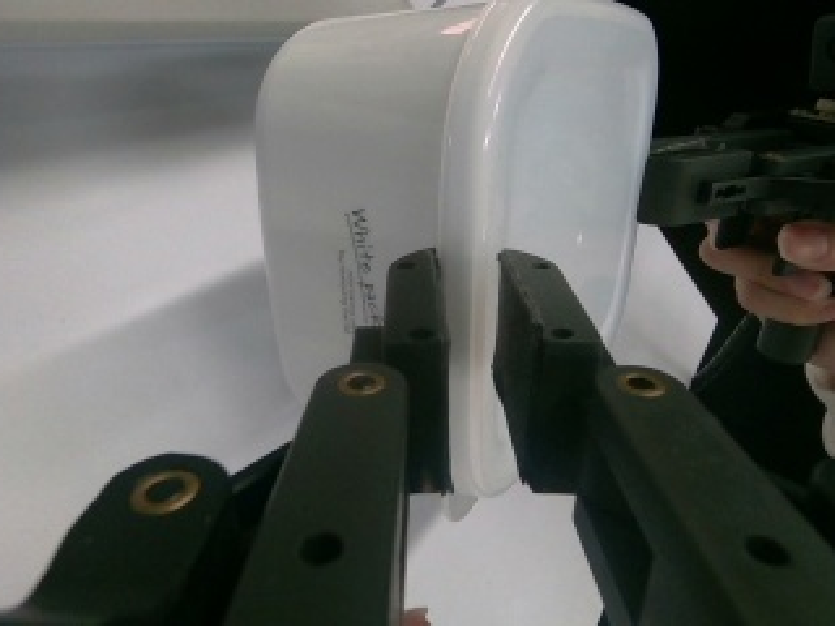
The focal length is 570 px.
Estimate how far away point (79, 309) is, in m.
0.166
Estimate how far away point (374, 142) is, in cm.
13.1
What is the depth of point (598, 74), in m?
0.163
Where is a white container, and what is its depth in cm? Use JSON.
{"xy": [455, 121], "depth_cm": 10.8}
